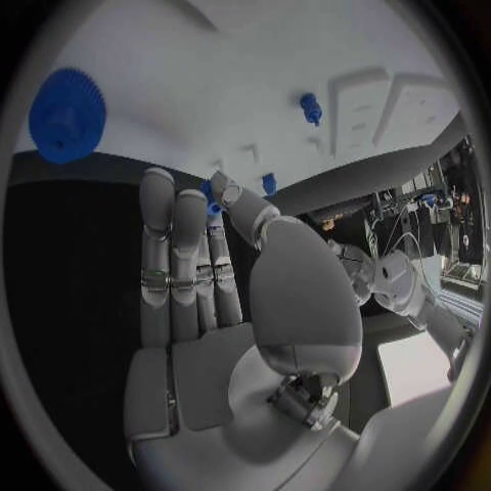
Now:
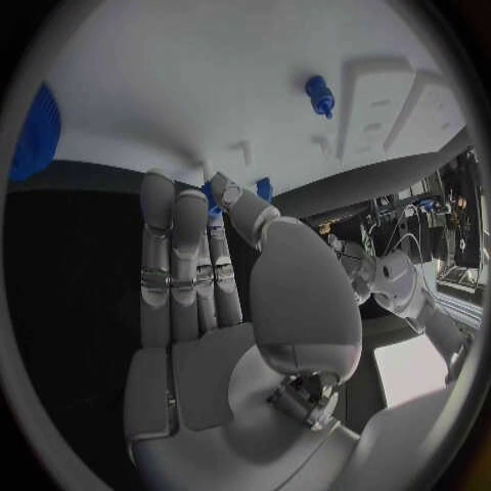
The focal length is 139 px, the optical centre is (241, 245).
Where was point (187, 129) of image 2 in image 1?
[210, 134]
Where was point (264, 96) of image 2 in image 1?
[268, 111]
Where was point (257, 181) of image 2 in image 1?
[263, 176]
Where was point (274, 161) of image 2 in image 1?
[277, 159]
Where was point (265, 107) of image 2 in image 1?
[269, 119]
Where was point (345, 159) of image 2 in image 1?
[338, 155]
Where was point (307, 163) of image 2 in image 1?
[305, 160]
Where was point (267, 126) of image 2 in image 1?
[271, 132]
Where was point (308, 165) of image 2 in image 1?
[306, 161]
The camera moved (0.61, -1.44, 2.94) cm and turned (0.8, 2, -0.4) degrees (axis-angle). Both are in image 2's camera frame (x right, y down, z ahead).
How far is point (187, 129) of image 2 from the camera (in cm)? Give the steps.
Match in image 1: (210, 134)
Lens distortion: too large to triangulate
Depth by eye ≈ 7.7 cm
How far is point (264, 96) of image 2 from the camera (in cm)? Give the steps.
Match in image 1: (268, 111)
Lens distortion: too large to triangulate
Depth by eye ≈ 6.4 cm
